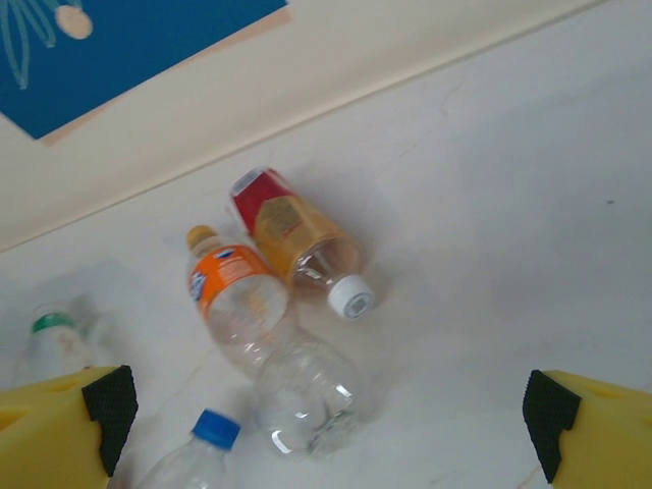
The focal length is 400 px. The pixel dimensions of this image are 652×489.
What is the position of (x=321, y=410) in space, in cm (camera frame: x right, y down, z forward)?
(-0.1, 9.6, 23.1)

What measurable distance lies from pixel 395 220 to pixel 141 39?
0.368 m

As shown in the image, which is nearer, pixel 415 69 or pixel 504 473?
pixel 504 473

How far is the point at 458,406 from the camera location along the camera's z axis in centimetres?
24.9

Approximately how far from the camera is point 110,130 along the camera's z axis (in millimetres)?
558

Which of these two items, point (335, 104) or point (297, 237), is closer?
point (297, 237)

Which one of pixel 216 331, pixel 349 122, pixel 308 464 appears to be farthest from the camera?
pixel 349 122

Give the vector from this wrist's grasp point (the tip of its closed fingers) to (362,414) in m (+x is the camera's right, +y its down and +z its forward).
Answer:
(0.025, 0.083, 0.180)

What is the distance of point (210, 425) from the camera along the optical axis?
271 mm

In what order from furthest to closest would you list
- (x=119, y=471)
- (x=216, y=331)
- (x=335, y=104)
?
(x=335, y=104), (x=119, y=471), (x=216, y=331)

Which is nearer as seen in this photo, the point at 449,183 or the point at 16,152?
the point at 449,183

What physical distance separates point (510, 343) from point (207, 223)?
36.0cm

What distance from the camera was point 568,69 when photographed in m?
0.373

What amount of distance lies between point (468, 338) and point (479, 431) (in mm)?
59

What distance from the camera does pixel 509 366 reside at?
250 millimetres

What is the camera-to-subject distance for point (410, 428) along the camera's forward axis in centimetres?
25.4

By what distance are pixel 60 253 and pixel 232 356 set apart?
48.4cm

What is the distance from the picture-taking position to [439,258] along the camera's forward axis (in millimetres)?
318

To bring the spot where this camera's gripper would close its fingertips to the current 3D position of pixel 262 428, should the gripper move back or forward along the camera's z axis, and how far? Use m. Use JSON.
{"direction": "forward", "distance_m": 0.150}

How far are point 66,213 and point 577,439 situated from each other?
787mm

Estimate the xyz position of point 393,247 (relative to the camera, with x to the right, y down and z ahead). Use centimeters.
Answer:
(6.0, 0.2, 34.4)

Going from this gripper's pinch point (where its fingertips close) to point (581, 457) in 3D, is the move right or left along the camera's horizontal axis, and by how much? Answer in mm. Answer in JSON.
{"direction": "right", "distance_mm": 48}

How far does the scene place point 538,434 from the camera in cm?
8.9

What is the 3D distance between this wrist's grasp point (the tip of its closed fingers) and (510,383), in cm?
19.5

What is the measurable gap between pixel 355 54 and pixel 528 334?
1.233 ft

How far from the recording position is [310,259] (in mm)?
300

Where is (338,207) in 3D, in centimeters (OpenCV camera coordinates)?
(1.5, -3.7, 40.2)
